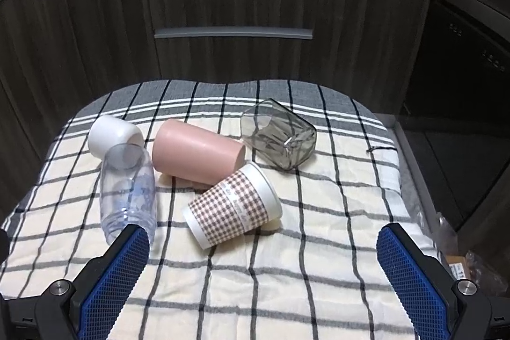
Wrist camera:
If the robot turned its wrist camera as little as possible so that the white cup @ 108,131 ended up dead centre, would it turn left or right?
left
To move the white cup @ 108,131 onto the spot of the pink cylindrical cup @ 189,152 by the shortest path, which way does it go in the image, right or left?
right
